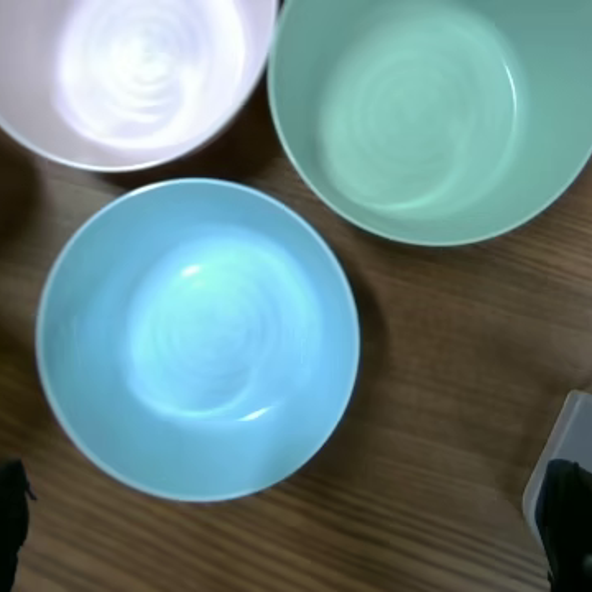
Could you estimate how far the pale blue bowl at pixel <198, 339> is from the camera?
About 9.6 inches
Looking through the gripper camera, what's the vertical distance between the gripper's aim line and the pale pink bowl at pixel <114, 81>?
Up: 2.1 inches
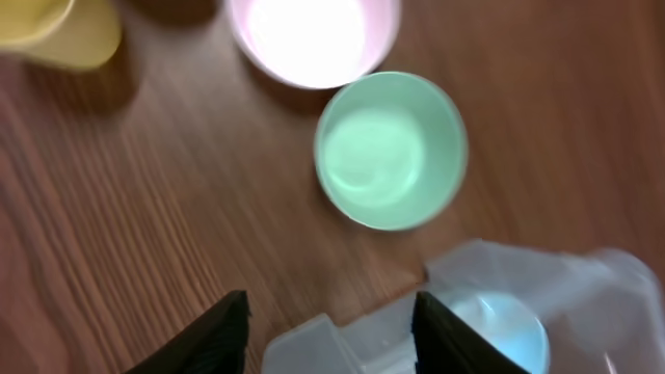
Could you estimate how far the pale pink bowl at pixel <317, 42> is from the camera?
About 11.1 inches
Looking through the gripper camera, what's the vertical distance between the gripper's aim line and the pale pink bowl at pixel <317, 42>?
Up: 2.3 inches
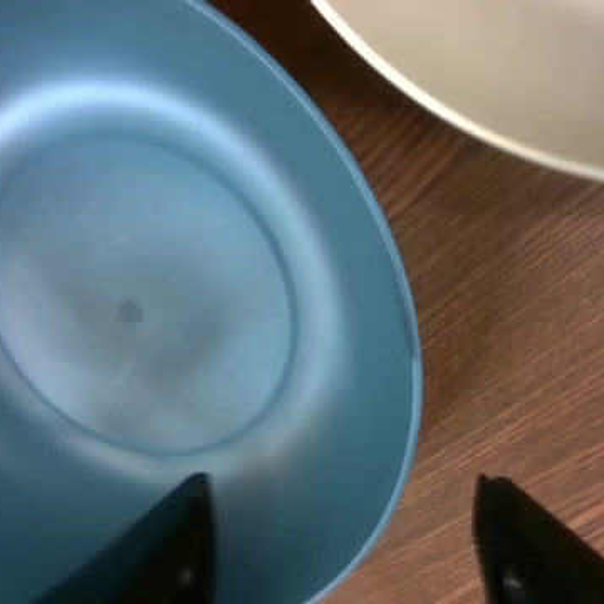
Could you estimate how far the blue bowl at pixel <4, 299> is from the camera?
About 6.5 inches
Looking through the gripper camera, what's the vertical distance between the gripper's aim line and the blue bowl at pixel <4, 299>?
Up: 0.1 inches
